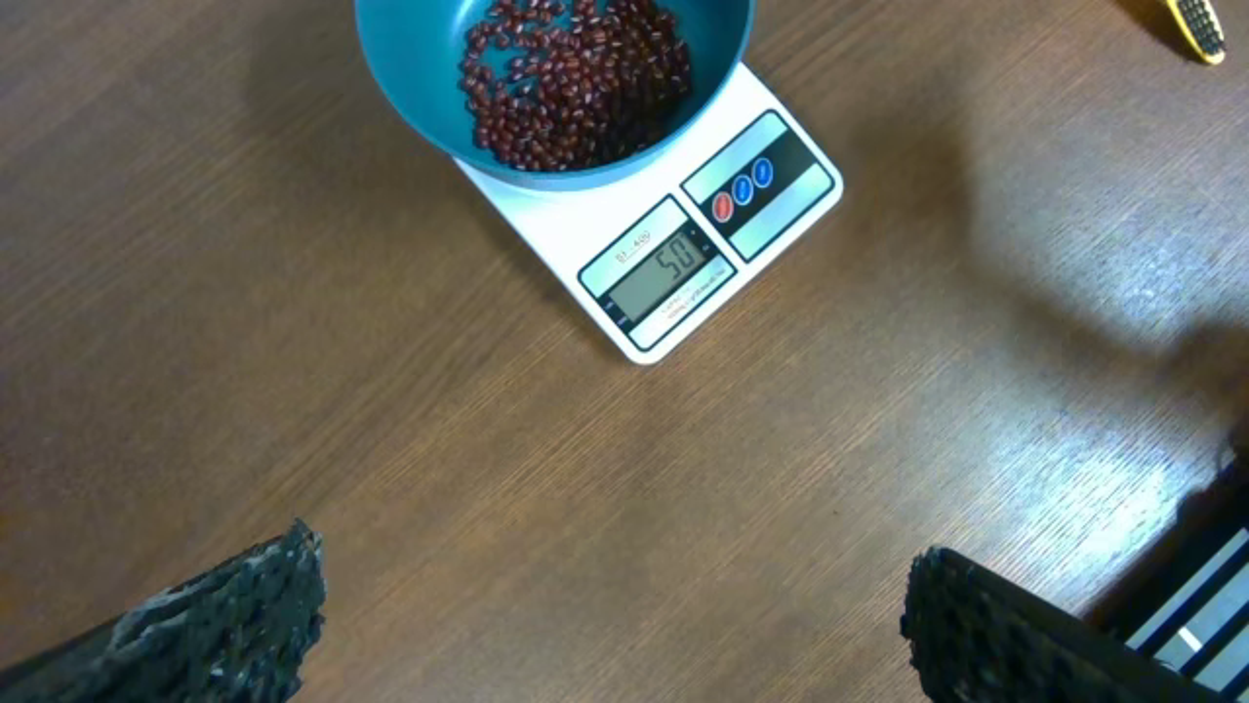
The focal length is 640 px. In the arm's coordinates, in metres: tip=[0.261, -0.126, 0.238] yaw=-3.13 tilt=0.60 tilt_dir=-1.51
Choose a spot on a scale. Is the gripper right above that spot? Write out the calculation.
Scale: at (656, 243)
Going straight down, the gripper lands at: (636, 480)
Offset right in the picture: about 0.009 m
Offset up in the picture: about 0.125 m
Picture right, in the arm's axes = (cos(yaw), sin(yaw)) = (cos(-3.13), sin(-3.13)) = (-1.000, -0.012)
Picture up, in the arm's axes = (-sin(yaw), cos(yaw)) = (0.012, -1.000)
Move = offset right * picture right + offset up * picture up = 0.009 * (-1.000, -0.012) + 0.125 * (0.012, -1.000) = (-0.007, -0.125) m
Goal = tip + move = (0.261, -0.126) + (-0.007, -0.125) = (0.254, -0.251) m
Length of the move = sqrt((-0.007)^2 + (-0.125)^2) = 0.125 m
Lined up (within 0.02 m)? 0.125 >= 0.02, so no
